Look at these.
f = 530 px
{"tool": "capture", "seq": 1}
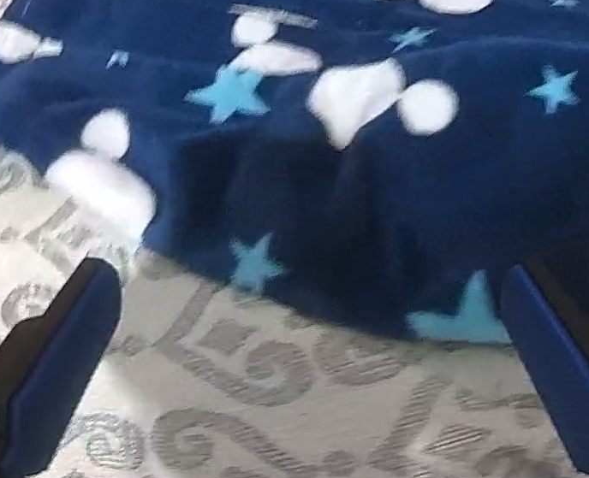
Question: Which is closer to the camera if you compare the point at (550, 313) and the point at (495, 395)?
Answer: The point at (550, 313)

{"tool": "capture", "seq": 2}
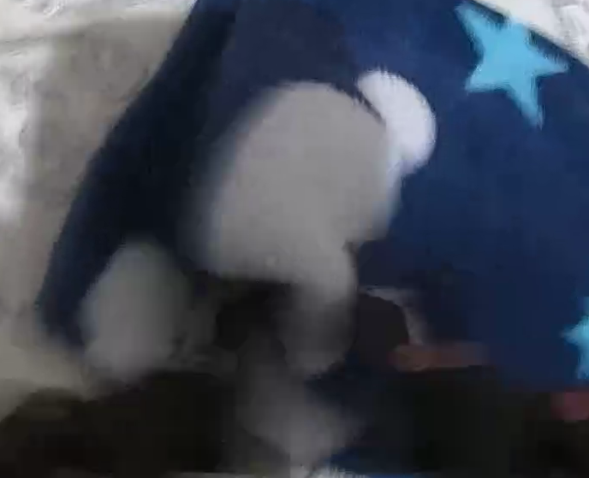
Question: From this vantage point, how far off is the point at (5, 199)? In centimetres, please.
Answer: Approximately 13.5 centimeters

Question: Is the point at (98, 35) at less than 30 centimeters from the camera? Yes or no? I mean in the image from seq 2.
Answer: Yes

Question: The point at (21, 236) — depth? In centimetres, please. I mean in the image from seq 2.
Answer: Approximately 13.3 centimeters

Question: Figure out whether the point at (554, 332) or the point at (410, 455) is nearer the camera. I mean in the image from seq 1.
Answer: The point at (554, 332)

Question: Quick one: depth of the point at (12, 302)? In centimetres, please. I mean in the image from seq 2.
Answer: Approximately 12.6 centimeters

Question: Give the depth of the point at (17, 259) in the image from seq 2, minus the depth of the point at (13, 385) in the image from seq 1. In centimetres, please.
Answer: 5.1 centimeters

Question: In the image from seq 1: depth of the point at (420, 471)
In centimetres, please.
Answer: Approximately 23.4 centimeters

